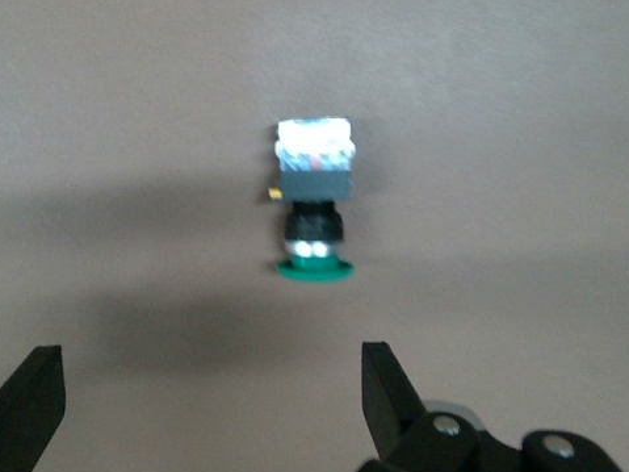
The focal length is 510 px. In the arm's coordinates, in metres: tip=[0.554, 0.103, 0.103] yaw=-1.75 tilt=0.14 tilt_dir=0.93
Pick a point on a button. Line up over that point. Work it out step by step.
Button: pixel (313, 204)
Spot straight below the gripper: (248, 267)
Error right in the picture ≈ 0.035 m
Error up in the picture ≈ 0.037 m
Picture right, in the arm's axes = (cos(yaw), sin(yaw)) = (cos(-1.75), sin(-1.75)) = (-0.178, -0.984)
Picture up, in the arm's axes = (-sin(yaw), cos(yaw)) = (0.984, -0.178)
Move = error right · picture right + error up · picture up = 0.035 · (-0.178, -0.984) + 0.037 · (0.984, -0.178) = (0.030, -0.041) m
New position = tip + move = (0.554, 0.103) + (0.030, -0.041) = (0.584, 0.062) m
Length of the move = √(0.030² + (-0.041)²) = 0.051 m
Lined up to begin with (within 0.02 m)? 0.051 ≥ 0.02, so no
